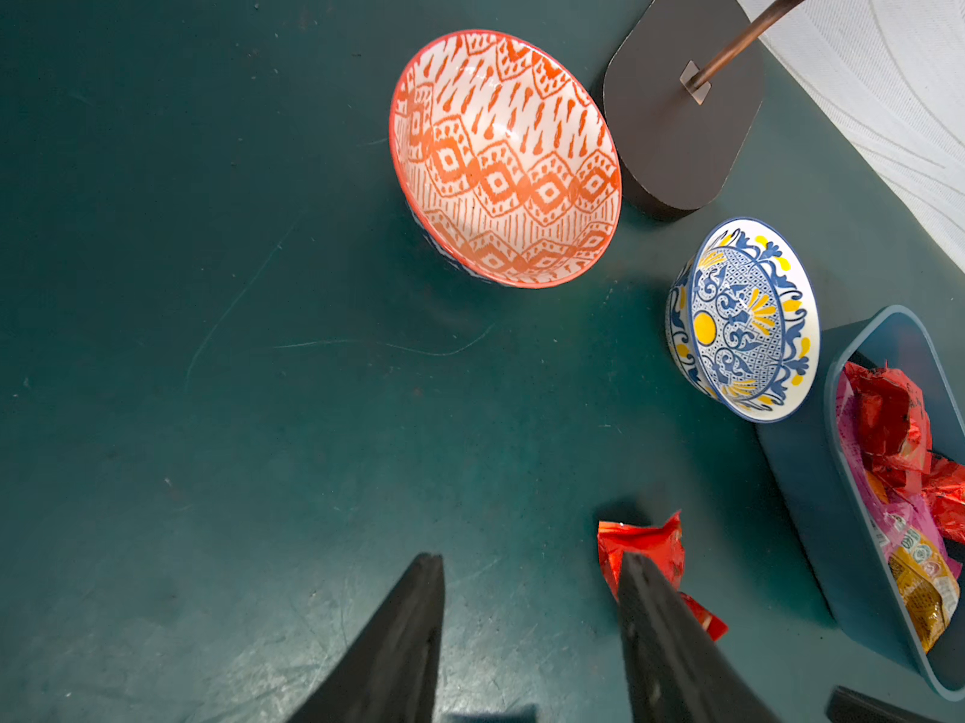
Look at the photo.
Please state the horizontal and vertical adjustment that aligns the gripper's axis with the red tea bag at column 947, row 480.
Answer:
32.7 centimeters to the right; 14.2 centimeters down.
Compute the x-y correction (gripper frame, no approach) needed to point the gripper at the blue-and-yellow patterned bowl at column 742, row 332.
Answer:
14.3 centimeters to the right; 2.7 centimeters down.
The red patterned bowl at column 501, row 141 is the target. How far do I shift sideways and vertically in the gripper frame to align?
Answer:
1.9 centimeters to the left; 8.4 centimeters up.
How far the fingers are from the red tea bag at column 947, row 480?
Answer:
40.0 centimeters.
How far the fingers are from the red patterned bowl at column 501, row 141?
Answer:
20.3 centimeters.
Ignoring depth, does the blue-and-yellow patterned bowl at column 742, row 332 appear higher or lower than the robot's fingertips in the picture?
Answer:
Higher.
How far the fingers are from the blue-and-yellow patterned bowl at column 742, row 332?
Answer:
24.2 centimeters.
